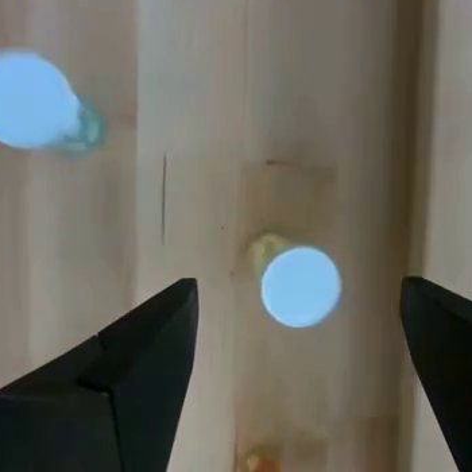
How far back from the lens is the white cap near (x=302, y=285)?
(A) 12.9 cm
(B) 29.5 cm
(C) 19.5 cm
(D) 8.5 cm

A

